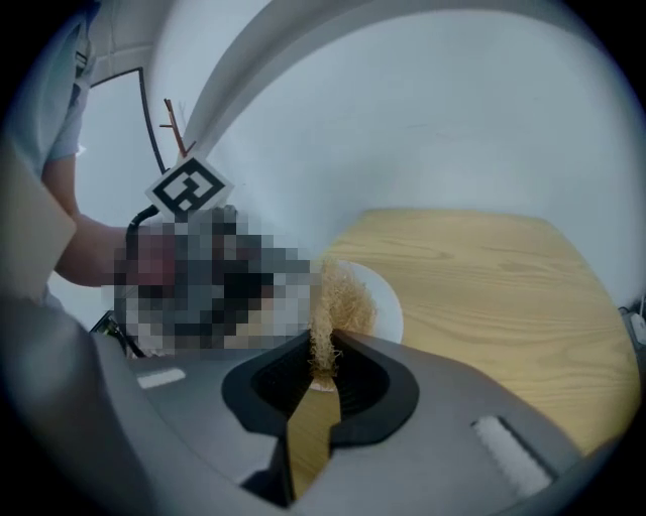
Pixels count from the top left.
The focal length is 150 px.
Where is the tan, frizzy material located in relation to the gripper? The tan, frizzy material is at the opening between the gripper's dark jaws.
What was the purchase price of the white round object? The price of the white round object cannot be determined from the photo.
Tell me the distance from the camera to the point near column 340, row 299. 114 mm
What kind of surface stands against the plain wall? A light wooden tabletop
